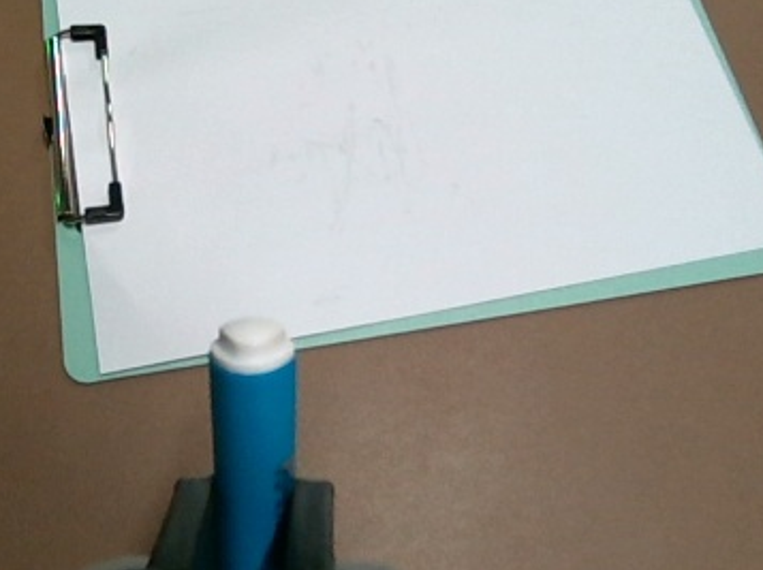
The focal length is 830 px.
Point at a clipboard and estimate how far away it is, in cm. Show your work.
Pixel: (362, 118)
Edge pixels: (54, 159), (723, 53)
Apparent size = √((723 − 54)² + (159 − 53)²) = 677 px
Actual size ≈ 30.8 cm
Depth = focal length × actual size / apparent size = 830 × 30.8 / 677 = 37.8 cm
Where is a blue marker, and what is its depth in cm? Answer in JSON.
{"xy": [253, 370], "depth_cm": 14.6}
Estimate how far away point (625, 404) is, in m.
0.320
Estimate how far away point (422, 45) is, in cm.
37.9
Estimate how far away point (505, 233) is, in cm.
34.5
